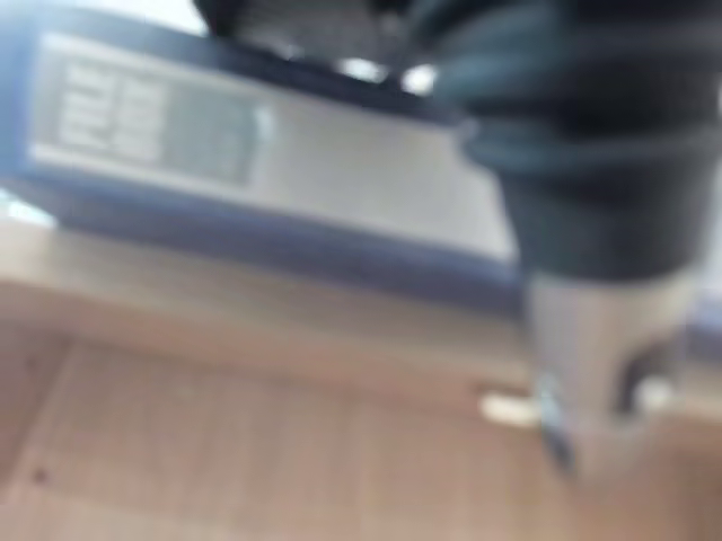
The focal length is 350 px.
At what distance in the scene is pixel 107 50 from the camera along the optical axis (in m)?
0.102

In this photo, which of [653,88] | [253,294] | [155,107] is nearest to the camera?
[653,88]

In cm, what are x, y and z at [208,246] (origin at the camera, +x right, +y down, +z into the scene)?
(-6.5, -1.8, 14.2)

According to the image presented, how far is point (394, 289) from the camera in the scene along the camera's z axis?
0.152 metres

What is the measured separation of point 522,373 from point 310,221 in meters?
0.108

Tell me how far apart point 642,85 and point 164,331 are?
0.174 meters

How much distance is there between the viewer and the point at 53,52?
0.329 feet

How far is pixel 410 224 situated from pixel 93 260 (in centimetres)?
12.9

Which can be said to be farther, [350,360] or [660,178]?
[350,360]

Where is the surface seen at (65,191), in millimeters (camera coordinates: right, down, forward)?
(-100, -33, 116)

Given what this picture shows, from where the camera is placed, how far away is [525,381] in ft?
0.495

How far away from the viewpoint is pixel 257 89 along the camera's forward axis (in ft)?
0.356

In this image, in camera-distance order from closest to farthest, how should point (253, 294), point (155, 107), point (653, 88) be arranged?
point (653, 88)
point (155, 107)
point (253, 294)

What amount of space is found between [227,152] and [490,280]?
100 mm

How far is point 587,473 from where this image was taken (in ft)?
0.392

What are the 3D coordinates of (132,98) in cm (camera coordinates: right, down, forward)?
(-7.1, -5.8, 10.7)

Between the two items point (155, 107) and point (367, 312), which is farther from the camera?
point (367, 312)

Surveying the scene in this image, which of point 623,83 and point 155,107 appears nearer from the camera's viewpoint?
point 623,83

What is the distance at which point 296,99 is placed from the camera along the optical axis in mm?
110

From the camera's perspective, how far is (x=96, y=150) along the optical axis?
0.110 meters

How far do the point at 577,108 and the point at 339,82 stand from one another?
70mm

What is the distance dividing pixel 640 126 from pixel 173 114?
120 mm

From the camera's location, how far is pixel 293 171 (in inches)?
4.60
